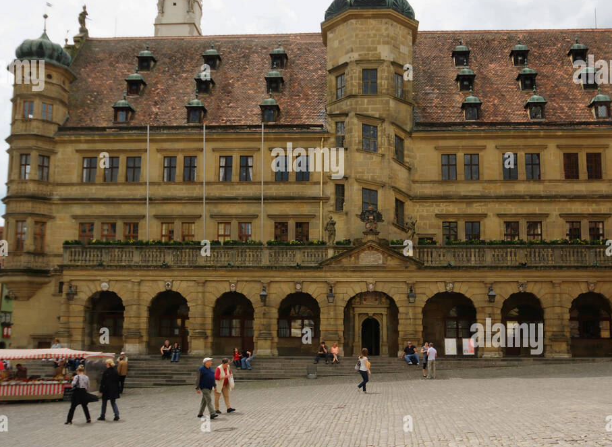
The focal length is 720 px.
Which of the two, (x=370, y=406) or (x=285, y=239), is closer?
(x=370, y=406)

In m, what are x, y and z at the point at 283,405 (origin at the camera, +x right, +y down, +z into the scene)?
(-0.73, 5.91, 23.62)

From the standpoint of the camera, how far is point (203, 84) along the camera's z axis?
49.9 metres

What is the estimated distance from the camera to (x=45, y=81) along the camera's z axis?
47207 millimetres

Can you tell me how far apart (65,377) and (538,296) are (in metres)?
24.4

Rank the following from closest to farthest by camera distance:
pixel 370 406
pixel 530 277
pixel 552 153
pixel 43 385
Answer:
pixel 370 406 < pixel 43 385 < pixel 530 277 < pixel 552 153

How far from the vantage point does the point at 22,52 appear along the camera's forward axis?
47.3 metres

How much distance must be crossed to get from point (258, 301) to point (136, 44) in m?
25.6

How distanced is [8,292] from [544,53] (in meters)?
40.4

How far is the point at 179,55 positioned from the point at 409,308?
2681 cm

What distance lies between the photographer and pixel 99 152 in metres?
47.6

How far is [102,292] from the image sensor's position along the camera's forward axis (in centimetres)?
4256

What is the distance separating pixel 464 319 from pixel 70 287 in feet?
74.4

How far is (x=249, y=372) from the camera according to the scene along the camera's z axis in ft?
116

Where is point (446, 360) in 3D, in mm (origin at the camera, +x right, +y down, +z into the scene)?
(7155, 6988, 36884)

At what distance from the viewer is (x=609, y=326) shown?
4132 cm

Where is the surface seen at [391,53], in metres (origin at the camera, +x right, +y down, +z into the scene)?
(5.40, -10.73, 44.75)

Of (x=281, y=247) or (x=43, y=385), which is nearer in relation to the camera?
(x=43, y=385)

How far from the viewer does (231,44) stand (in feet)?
177

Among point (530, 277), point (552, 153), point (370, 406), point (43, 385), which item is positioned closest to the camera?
point (370, 406)

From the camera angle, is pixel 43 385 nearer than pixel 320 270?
Yes

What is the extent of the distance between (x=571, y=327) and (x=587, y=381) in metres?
14.6

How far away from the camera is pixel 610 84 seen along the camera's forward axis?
4889cm
